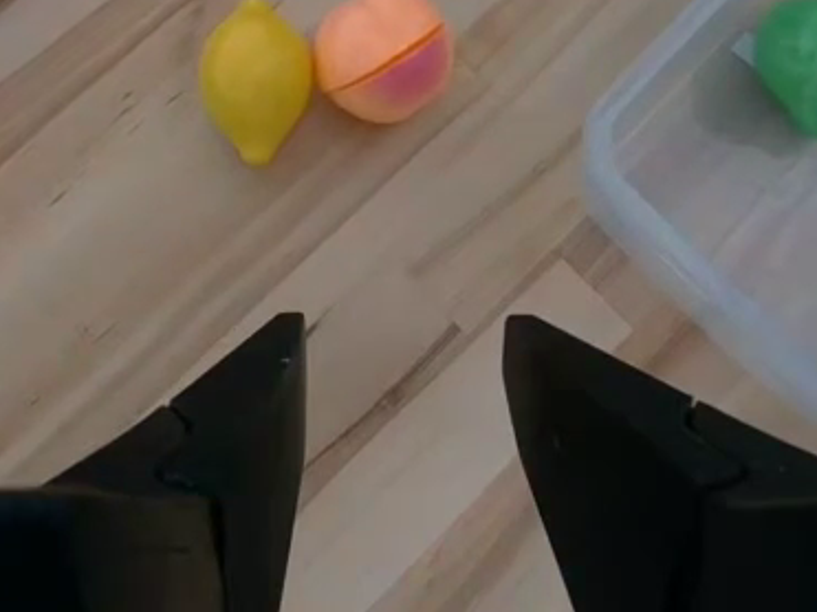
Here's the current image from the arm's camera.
For a person standing where the camera is and facing the same way, which hand, right or left, is farther from the lemon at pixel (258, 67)? Answer: right
If the camera turned away from the lemon by mistake, from which edge of the view would the lemon leave, left or right? Answer: left
